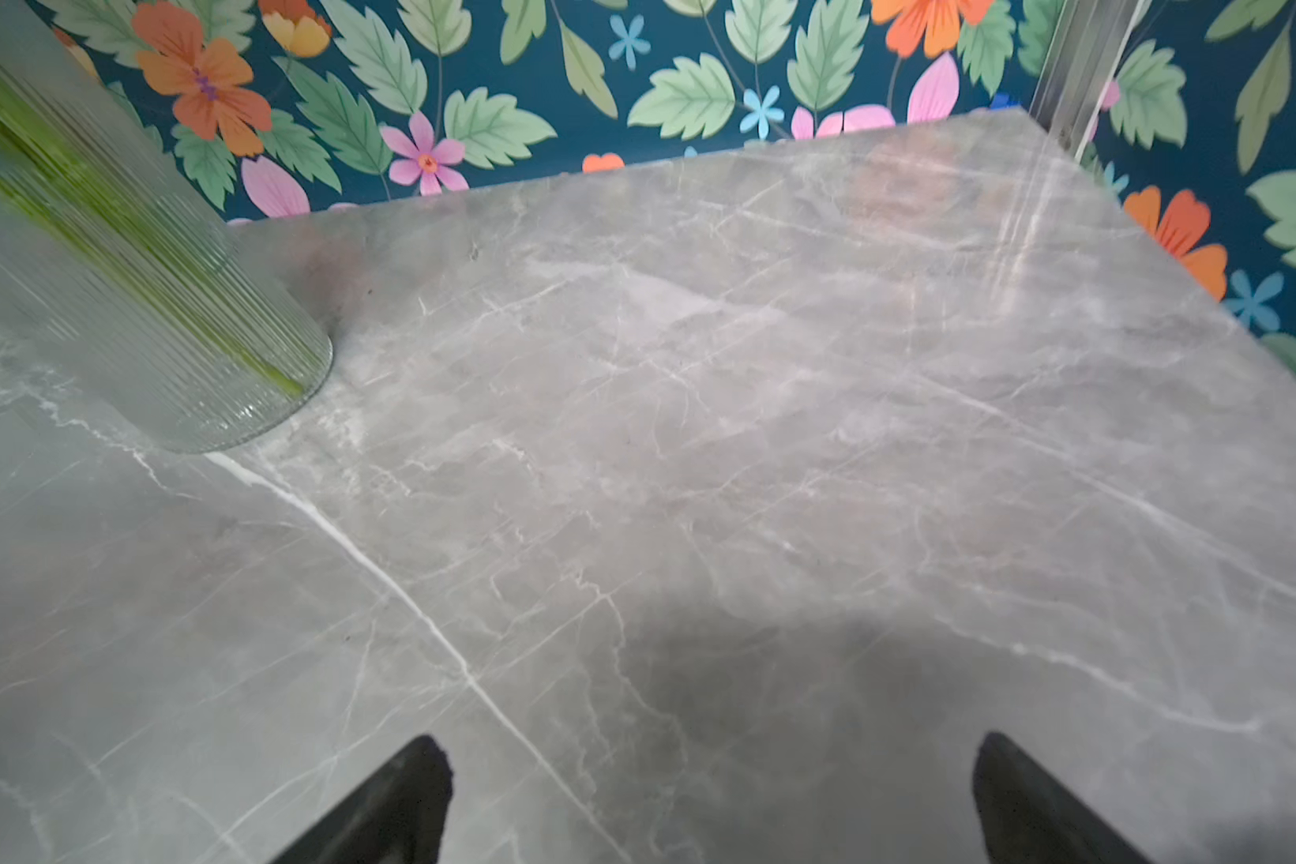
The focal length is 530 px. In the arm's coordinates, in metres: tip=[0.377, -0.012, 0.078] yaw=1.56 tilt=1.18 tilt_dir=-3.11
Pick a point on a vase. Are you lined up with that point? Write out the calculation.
Vase: pixel (113, 238)
Where the gripper would land, going straight down: (723, 832)
Offset right in the picture ≈ -0.222 m
Offset up in the picture ≈ 0.167 m
Picture right, in the arm's axes = (cos(yaw), sin(yaw)) = (cos(1.56), sin(1.56)) = (0.011, 1.000)
Picture up, in the arm's axes = (-sin(yaw), cos(yaw)) = (-1.000, 0.011)
Move = offset right * picture right + offset up * picture up = -0.222 * (0.011, 1.000) + 0.167 * (-1.000, 0.011) = (-0.169, -0.220) m
Target = tip + move = (0.377, -0.012) + (-0.169, -0.220) = (0.208, -0.232) m
Distance to move = sqrt((-0.169)^2 + (-0.220)^2) = 0.277 m
Lined up (within 0.02 m)? 0.277 >= 0.02, so no
